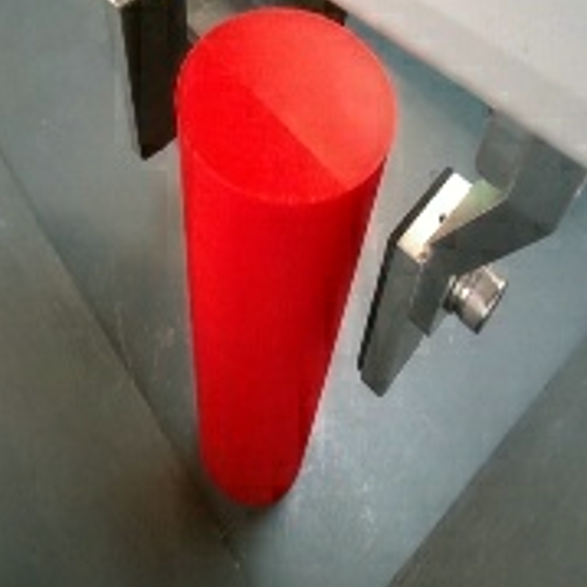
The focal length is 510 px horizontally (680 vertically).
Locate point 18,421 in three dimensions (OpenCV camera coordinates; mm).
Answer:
(-99, 34, 173)

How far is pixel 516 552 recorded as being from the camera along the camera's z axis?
0.197 m

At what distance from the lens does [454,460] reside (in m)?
0.250

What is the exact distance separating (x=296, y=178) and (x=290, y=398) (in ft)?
0.225

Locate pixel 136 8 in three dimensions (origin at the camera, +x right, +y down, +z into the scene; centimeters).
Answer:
(-4.1, -5.6, 13.2)

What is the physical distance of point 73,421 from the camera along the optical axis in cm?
19.2

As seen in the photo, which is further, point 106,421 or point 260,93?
point 106,421

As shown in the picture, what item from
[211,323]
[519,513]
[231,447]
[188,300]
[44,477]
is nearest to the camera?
[211,323]

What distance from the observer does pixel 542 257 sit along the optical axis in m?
0.312

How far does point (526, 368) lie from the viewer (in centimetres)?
27.7

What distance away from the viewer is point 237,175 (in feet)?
0.350

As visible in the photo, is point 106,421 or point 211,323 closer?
point 211,323

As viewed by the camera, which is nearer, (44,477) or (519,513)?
(44,477)

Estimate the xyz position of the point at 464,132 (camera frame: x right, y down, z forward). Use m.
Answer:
(0.110, -0.078, 0.352)

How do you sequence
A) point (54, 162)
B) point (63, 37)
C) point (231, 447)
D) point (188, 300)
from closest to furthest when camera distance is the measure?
point (231, 447) < point (188, 300) < point (54, 162) < point (63, 37)

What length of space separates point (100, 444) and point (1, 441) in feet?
0.129

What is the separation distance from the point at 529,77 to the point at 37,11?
39.1 cm

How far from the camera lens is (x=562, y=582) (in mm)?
180

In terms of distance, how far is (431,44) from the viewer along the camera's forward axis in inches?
2.99

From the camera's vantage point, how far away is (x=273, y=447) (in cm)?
18.6

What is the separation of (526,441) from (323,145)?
179 millimetres

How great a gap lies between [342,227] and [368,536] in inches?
5.86

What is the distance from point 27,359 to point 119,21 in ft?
0.379
